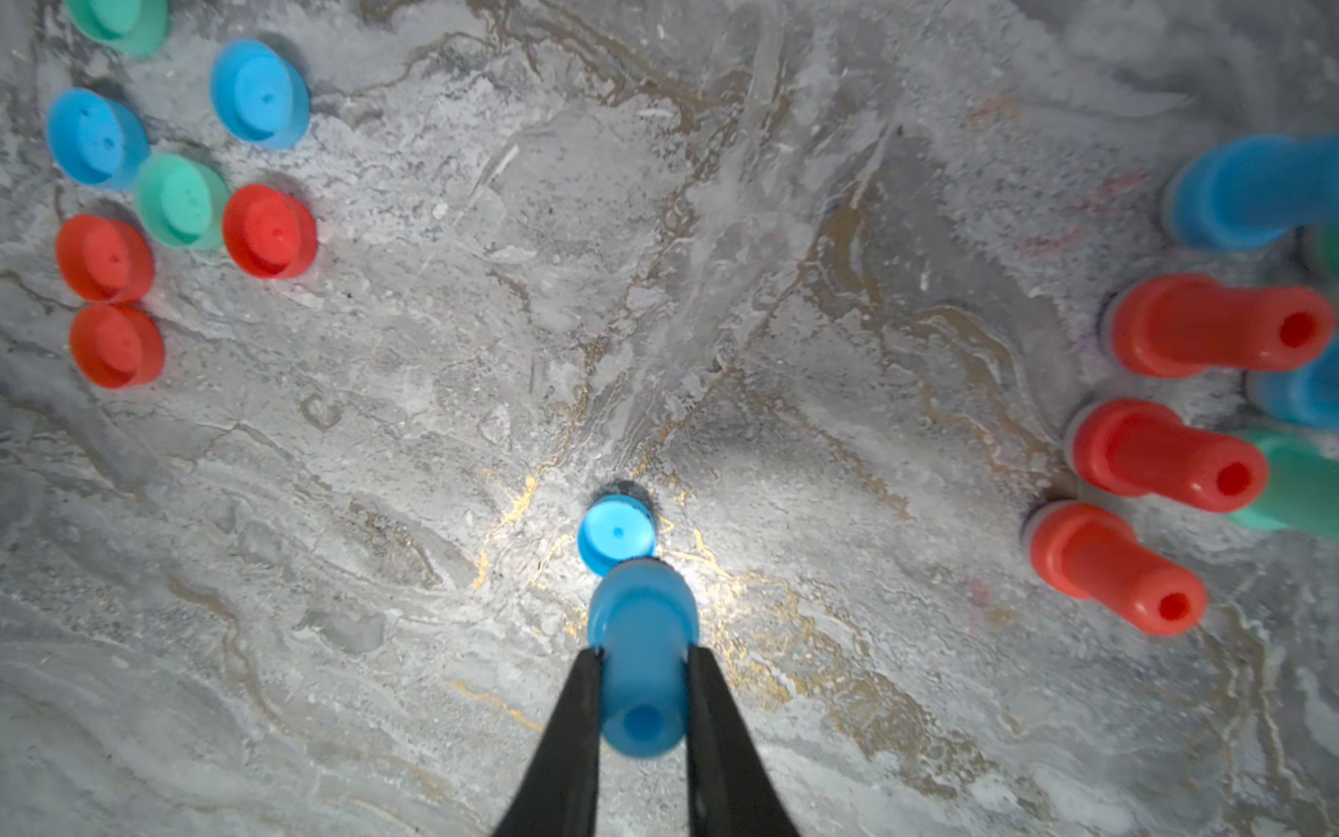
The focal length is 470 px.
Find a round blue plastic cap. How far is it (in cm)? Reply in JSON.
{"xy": [615, 535], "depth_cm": 15.5}
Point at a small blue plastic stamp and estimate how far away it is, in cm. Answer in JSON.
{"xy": [640, 616], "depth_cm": 9.4}
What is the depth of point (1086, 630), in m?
0.154
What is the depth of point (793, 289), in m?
0.143
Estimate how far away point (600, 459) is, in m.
0.157
